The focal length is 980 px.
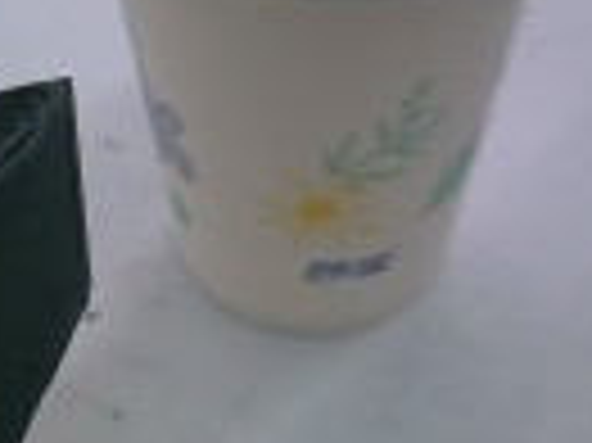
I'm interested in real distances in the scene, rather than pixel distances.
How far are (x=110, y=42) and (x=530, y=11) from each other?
107mm

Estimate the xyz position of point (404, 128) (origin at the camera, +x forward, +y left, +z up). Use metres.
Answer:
(0.138, -0.015, 0.013)

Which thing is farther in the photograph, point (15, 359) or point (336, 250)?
point (336, 250)

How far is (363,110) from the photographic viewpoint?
0.133m

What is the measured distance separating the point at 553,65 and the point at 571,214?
5.0 centimetres

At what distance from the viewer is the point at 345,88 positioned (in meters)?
0.129

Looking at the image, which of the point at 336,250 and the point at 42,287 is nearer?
the point at 42,287

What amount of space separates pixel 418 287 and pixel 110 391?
0.186ft

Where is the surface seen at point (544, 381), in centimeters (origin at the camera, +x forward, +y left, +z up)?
(17.2, -4.3, -2.8)

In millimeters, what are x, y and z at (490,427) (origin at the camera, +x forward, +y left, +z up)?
(166, -33, -34)

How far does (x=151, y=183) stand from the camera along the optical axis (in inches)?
8.04

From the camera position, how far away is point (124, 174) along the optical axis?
0.206m

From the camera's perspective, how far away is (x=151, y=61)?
0.142 metres

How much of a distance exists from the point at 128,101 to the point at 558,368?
0.110m

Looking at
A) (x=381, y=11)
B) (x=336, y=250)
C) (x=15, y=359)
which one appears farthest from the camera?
(x=336, y=250)

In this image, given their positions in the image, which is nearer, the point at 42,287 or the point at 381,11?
the point at 42,287

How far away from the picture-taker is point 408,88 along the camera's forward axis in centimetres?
13.1

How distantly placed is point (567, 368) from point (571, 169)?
5.2 cm

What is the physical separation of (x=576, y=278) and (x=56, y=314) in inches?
5.01

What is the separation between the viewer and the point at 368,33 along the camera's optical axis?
0.396 ft

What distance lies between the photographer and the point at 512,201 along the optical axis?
20.2cm

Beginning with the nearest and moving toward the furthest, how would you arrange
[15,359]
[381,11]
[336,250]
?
[15,359]
[381,11]
[336,250]

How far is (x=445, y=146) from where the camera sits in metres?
0.148
